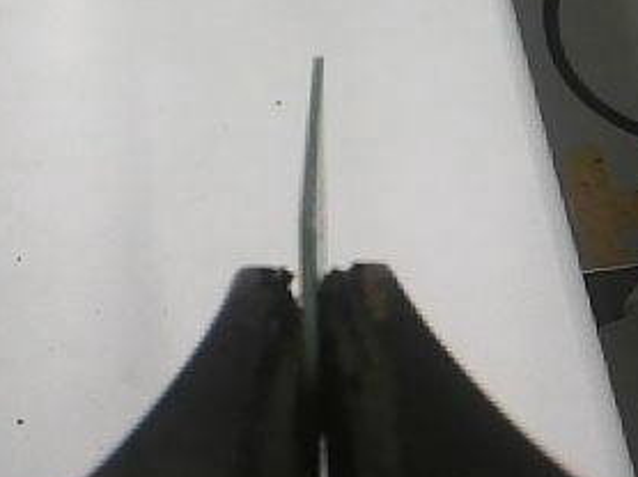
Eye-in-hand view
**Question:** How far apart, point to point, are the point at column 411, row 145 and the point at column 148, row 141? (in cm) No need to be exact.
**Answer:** 8

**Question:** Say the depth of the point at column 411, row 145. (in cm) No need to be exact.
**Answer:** 36

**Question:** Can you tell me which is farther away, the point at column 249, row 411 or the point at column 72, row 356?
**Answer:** point at column 72, row 356

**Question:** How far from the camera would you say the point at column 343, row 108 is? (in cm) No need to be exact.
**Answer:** 36

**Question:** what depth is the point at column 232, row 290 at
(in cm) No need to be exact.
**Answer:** 12

